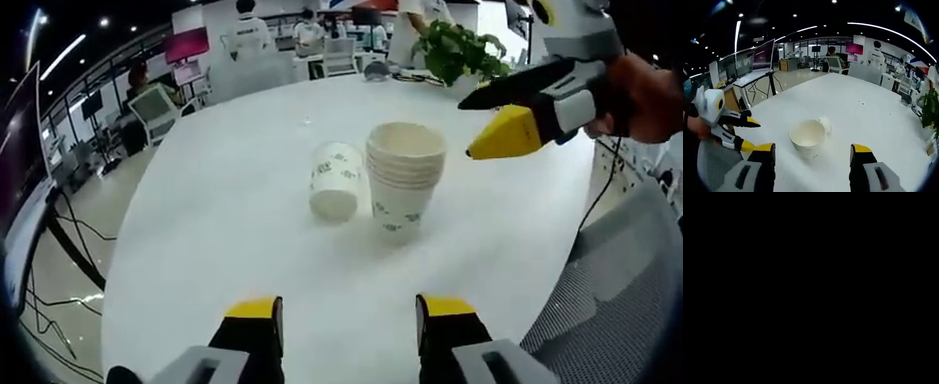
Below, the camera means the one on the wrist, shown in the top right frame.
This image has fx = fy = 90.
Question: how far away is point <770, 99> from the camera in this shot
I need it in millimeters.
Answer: roughly 514 millimeters

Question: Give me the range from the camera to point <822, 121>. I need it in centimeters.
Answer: roughly 25.6 centimeters

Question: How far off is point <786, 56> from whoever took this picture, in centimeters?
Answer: roughly 485.3 centimeters

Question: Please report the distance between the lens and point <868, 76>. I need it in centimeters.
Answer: roughly 85.5 centimeters

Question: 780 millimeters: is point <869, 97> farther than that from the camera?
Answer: no

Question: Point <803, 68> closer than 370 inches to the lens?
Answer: yes

